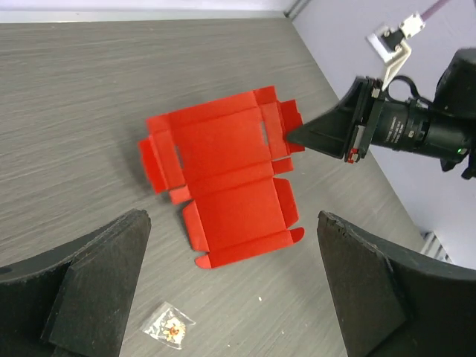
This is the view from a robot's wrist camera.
Q: How far must the arm move sideways so the gripper is aligned with the small plastic bag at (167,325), in inches?
A: Left: 3.4 inches.
Q: How much farther forward along the tool axis is the small plastic bag than the fingertips, in inches?
A: 0.4 inches.
